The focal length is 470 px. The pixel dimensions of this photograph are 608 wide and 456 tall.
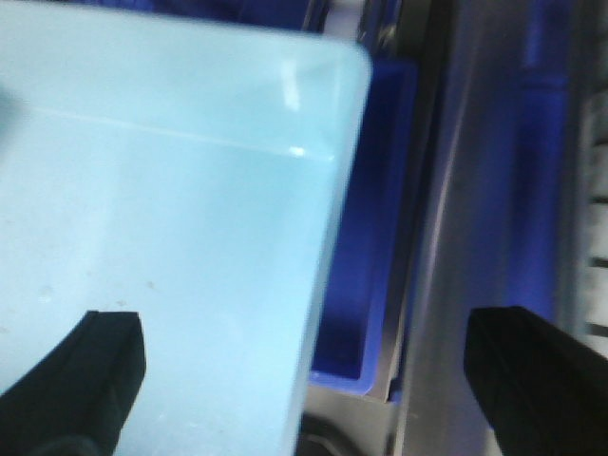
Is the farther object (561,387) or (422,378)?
(422,378)

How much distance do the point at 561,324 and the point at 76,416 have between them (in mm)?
227

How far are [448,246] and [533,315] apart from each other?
0.132 metres

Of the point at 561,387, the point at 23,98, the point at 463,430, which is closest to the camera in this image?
the point at 561,387

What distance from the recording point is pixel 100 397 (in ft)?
0.273

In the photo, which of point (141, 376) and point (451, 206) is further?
point (451, 206)

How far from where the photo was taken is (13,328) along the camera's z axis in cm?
25.3

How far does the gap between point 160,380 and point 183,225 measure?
0.081m

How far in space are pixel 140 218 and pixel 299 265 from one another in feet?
0.301

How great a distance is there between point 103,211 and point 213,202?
0.062 m

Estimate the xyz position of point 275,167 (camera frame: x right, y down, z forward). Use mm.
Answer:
(-16, -25, 260)

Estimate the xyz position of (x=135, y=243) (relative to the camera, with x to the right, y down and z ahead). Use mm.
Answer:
(-91, 17, 257)

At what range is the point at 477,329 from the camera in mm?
105

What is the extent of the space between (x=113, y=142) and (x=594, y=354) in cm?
25.3

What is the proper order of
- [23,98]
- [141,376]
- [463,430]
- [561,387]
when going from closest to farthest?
[561,387] → [141,376] → [463,430] → [23,98]

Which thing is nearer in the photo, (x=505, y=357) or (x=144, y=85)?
(x=505, y=357)

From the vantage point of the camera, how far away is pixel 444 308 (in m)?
0.224

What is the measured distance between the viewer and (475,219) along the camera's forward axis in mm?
233

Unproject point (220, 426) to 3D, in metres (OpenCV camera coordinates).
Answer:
(-0.041, 0.105, 0.232)

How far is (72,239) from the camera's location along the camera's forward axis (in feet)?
0.853

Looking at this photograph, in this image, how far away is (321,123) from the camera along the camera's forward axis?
9.21 inches

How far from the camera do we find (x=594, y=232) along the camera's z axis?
243mm

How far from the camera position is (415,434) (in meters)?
0.214
